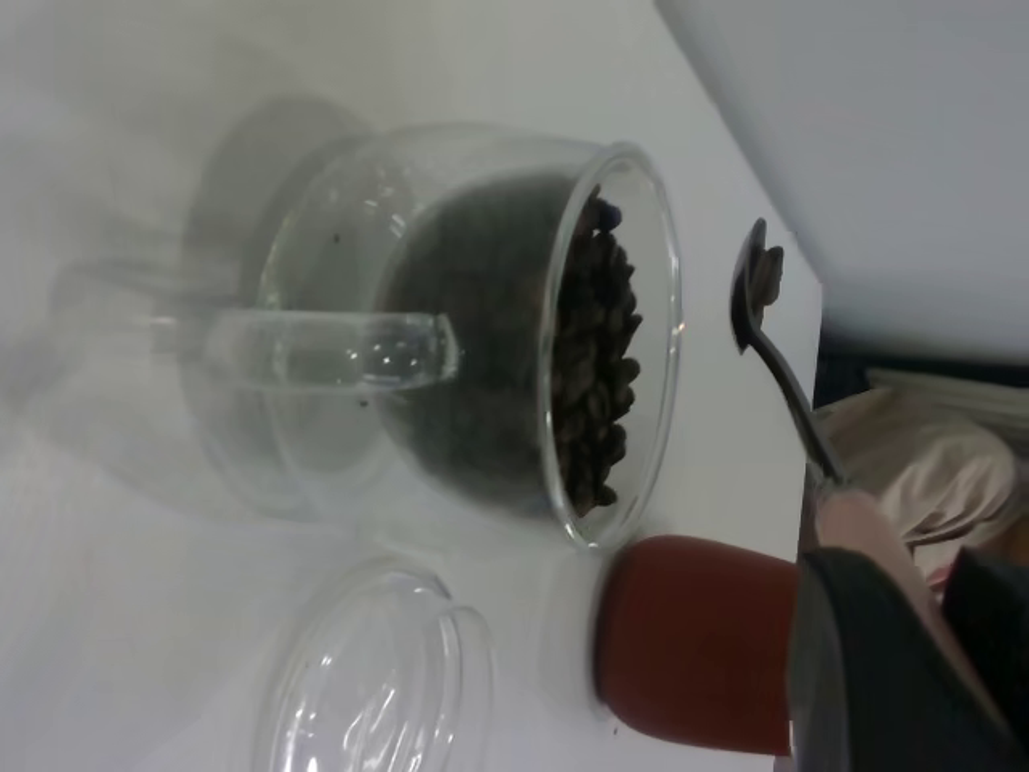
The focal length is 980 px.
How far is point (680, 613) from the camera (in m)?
0.425
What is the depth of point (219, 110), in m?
0.213
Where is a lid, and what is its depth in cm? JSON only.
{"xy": [383, 682], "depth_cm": 29.0}
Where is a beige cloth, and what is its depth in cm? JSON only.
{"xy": [941, 475], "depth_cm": 125.2}
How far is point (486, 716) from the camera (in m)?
0.359
